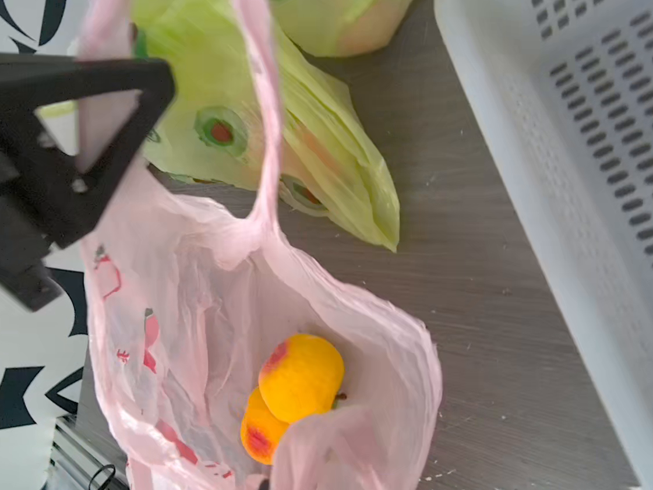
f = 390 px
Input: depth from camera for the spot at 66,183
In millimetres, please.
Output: Close to 153 mm.
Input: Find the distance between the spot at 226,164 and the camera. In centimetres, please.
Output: Somewhere near 31.2 cm.
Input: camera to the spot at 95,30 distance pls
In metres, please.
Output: I'd estimate 0.154 m.
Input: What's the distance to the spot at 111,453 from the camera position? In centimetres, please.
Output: About 56.5 cm from the camera.
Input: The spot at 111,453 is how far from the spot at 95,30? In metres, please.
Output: I get 0.612 m.
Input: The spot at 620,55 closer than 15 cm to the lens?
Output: no
